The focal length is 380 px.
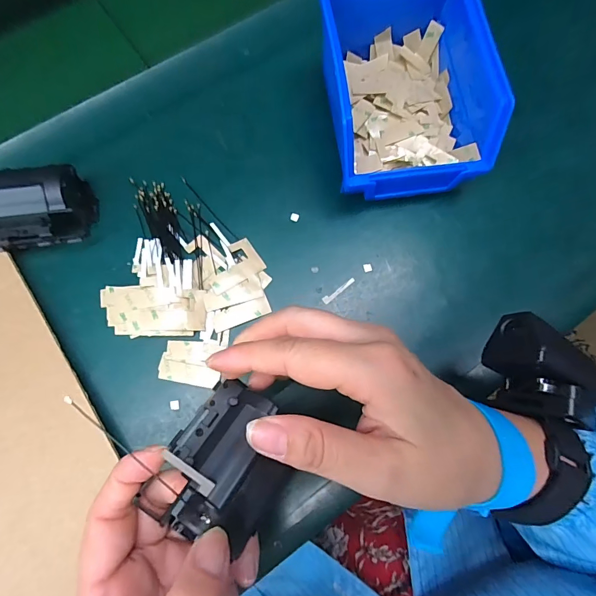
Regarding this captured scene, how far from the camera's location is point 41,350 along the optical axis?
249 millimetres

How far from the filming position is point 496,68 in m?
0.244

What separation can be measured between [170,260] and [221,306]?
0.164ft

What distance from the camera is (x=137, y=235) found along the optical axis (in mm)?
278

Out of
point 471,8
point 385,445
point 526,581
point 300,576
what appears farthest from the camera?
point 300,576

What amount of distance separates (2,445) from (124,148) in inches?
8.81

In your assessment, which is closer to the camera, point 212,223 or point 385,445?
point 385,445

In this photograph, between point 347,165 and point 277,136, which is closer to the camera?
point 347,165

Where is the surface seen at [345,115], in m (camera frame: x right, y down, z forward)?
(0.030, -0.113, 0.232)

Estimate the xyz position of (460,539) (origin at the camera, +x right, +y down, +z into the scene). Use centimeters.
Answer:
(11.9, 17.6, 28.2)

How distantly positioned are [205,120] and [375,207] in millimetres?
153

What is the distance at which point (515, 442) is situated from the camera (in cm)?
17.9

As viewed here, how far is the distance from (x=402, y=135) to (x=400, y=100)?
1.10 inches

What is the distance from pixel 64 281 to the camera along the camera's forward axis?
0.891ft

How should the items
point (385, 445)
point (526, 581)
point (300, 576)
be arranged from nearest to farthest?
point (385, 445) → point (526, 581) → point (300, 576)

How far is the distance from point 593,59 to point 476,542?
0.413m

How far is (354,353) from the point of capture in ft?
0.493

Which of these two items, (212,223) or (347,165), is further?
(212,223)

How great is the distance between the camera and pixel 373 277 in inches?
11.14

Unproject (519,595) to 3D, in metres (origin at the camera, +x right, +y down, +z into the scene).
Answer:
(0.127, 0.171, 0.224)

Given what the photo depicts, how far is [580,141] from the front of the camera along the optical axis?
0.322m

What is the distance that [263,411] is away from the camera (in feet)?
0.600

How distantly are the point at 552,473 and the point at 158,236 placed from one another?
273 mm
